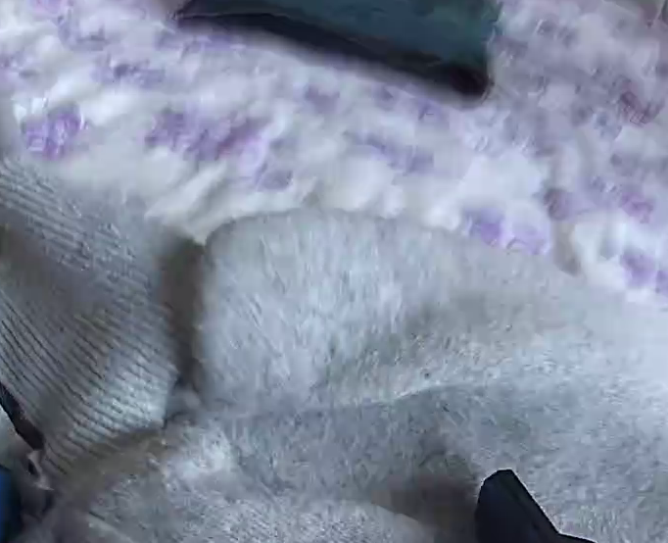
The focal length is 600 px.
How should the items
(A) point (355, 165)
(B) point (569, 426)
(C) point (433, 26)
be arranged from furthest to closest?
(C) point (433, 26) → (A) point (355, 165) → (B) point (569, 426)

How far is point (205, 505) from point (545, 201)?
11.99 inches

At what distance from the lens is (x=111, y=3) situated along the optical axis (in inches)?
17.70

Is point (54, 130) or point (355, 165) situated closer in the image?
point (54, 130)

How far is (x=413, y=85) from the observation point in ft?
1.477

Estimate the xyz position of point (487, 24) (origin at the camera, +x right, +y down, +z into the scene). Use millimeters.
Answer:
(133, -205, 466)

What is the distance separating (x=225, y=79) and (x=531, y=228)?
20.4cm

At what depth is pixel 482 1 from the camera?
0.475 meters

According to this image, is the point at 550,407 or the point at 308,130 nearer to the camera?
the point at 550,407

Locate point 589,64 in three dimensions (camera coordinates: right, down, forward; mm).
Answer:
(298, -237, 623)

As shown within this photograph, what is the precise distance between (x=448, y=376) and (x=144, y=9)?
0.458m

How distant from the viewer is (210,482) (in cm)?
9.6

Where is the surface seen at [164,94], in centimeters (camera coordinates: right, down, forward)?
(-9.3, -10.0, 32.0)

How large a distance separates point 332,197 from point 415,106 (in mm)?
177

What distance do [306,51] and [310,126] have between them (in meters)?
0.162

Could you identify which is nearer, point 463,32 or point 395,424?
point 395,424

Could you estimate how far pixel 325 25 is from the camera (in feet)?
1.462

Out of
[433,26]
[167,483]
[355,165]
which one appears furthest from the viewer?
[433,26]

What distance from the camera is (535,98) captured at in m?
0.551

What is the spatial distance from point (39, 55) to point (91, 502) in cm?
32.6

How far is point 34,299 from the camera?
0.364ft

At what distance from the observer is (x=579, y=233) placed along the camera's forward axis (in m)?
0.323

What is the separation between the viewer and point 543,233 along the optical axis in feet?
1.001
